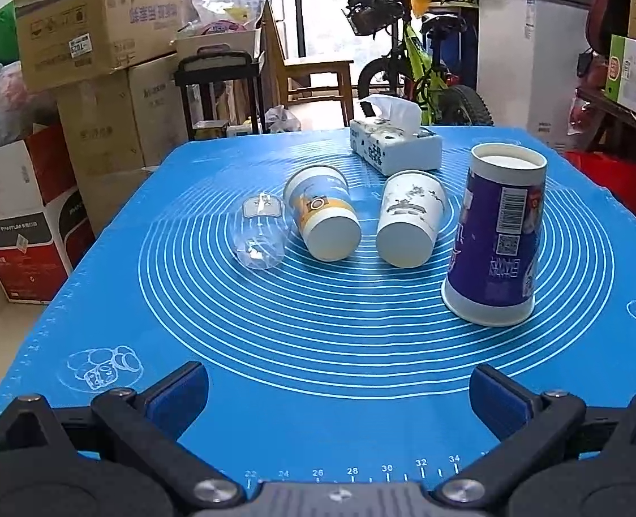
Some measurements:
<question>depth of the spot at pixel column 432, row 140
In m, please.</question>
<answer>0.54 m</answer>
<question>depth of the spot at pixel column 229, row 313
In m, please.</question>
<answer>0.34 m</answer>
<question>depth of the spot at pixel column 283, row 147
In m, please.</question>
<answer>0.69 m</answer>
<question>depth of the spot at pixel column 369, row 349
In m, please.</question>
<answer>0.30 m</answer>
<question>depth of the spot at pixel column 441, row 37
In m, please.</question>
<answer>1.05 m</answer>
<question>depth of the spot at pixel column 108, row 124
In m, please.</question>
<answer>0.88 m</answer>
